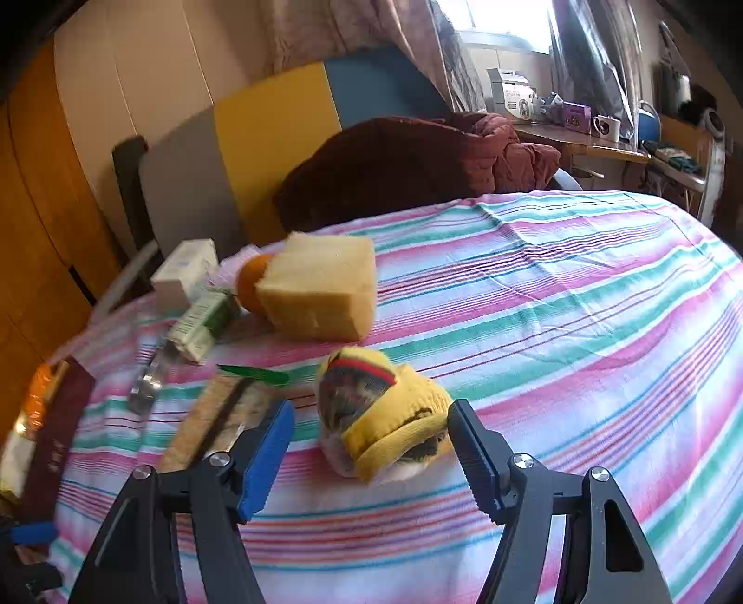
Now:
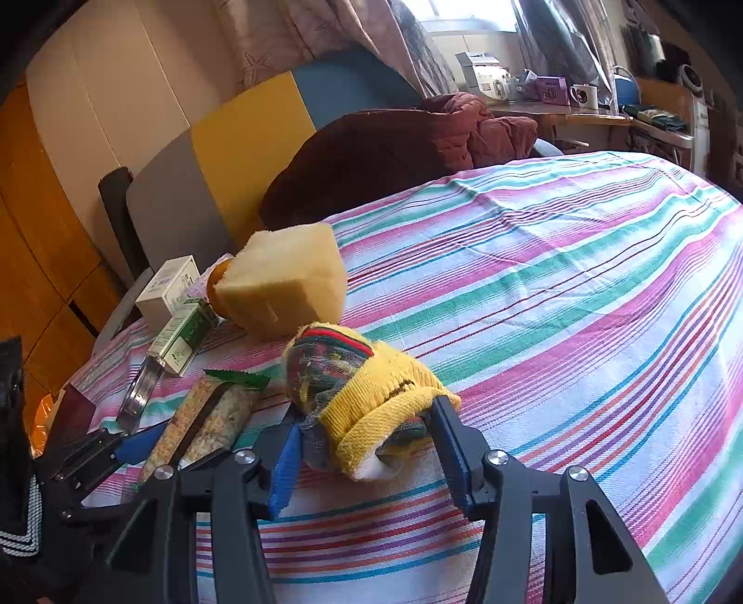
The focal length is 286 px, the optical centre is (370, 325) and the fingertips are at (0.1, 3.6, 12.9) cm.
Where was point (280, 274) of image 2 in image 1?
[327, 284]
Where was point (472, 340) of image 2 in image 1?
[492, 366]
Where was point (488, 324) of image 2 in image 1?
[505, 353]
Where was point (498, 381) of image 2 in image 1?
[512, 404]
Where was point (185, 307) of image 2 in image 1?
[207, 295]
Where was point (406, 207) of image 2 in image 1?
[433, 225]
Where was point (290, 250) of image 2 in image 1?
[336, 260]
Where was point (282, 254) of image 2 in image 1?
[327, 263]
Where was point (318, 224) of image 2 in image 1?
[351, 230]
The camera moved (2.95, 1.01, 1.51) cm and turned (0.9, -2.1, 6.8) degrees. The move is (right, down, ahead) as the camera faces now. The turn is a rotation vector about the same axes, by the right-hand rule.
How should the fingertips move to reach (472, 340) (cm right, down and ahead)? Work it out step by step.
In image 1: (492, 366)
Lens distortion: too large to triangulate
Estimated depth ≈ 14.7 cm
Right of the camera ≈ 5.5 cm
Down from the camera ≈ 0.8 cm
From the fingertips = (right, down, depth) - fingertips = (5.5, 0.8, 14.7) - (0.1, 3.6, 12.9) = (5.4, -2.8, 1.8) cm
Between the fingers? no
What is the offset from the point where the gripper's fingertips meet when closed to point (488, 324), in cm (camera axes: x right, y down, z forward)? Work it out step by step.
In image 1: (505, 353)
Lens distortion: too large to triangulate
Estimated depth ≈ 15.1 cm
Right of the camera ≈ 6.6 cm
Down from the camera ≈ -0.1 cm
From the fingertips = (right, down, depth) - fingertips = (6.6, -0.1, 15.1) - (0.1, 3.6, 12.9) = (6.5, -3.7, 2.2) cm
Between the fingers? no
